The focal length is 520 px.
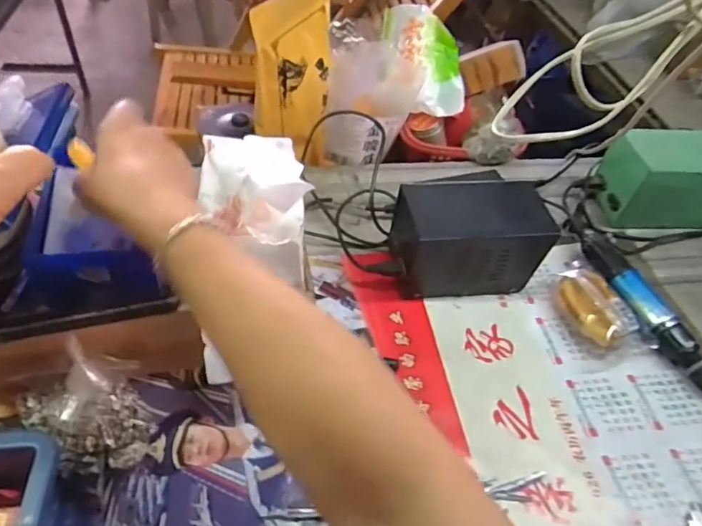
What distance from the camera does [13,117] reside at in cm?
33.3

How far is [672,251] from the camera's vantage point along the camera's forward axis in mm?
786

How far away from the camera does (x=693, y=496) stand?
1.645 ft

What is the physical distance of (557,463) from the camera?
1.653ft

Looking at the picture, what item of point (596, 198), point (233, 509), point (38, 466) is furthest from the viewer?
point (596, 198)

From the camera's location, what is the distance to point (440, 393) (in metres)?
0.539

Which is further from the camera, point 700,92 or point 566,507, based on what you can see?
point 700,92

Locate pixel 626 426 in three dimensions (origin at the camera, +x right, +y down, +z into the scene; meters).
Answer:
(0.281, 0.167, 0.543)

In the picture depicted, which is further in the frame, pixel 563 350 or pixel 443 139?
pixel 443 139

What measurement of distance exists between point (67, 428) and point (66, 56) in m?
2.139

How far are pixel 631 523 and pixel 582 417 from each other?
0.335 ft

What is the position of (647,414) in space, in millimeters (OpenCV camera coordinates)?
(310, 158, 555)

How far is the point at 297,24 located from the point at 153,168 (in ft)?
1.426

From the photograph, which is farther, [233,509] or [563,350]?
[563,350]

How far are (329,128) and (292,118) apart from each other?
0.189 feet

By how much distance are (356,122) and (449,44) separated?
22.5 cm

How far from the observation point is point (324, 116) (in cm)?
72.6

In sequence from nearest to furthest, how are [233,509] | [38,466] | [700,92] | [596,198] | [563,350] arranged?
[38,466]
[233,509]
[563,350]
[596,198]
[700,92]

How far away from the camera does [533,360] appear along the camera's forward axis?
0.580 metres

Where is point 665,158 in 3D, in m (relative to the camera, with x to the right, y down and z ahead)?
(0.434, -0.145, 0.736)

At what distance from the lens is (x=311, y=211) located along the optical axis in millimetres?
706

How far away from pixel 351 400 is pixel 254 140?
314mm

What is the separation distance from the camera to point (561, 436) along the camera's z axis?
52.0 centimetres
